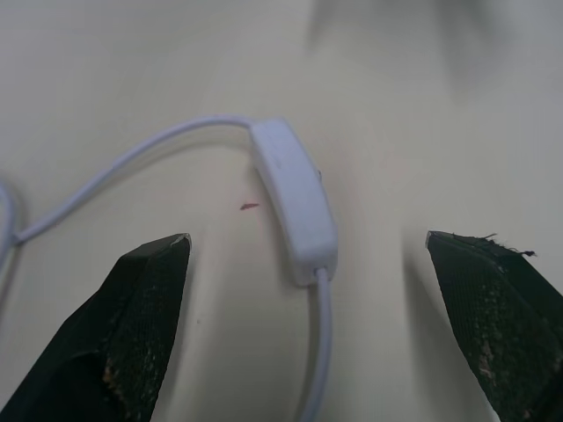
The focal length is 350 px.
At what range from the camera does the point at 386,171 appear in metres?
0.14

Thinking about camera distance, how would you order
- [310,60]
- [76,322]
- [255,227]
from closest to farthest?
[76,322] < [255,227] < [310,60]

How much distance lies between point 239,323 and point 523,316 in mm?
74

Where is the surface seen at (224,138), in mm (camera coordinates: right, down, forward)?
(-24, -32, 148)

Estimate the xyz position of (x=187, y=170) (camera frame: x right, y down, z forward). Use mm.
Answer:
(-38, -17, 140)

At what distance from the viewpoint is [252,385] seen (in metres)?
0.10

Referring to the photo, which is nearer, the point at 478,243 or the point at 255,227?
the point at 478,243

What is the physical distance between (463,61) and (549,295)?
0.507 ft

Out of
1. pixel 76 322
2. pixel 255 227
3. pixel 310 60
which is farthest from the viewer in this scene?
pixel 310 60

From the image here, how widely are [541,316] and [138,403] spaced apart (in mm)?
76

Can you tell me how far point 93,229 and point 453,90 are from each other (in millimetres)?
170

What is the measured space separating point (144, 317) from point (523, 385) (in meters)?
0.07

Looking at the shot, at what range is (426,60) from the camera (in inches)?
7.04

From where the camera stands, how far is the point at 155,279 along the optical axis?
2.98 inches

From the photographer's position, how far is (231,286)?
114 mm

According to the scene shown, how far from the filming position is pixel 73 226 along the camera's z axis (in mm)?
129

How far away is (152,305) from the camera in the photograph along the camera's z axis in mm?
74

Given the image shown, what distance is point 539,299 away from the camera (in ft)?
0.20

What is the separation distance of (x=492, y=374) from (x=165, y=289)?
0.244 feet

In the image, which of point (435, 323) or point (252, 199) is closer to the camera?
point (435, 323)

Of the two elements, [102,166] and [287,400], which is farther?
[102,166]

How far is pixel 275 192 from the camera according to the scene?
4.11 inches

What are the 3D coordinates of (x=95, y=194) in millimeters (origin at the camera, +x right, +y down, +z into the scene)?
(-73, -7, 136)
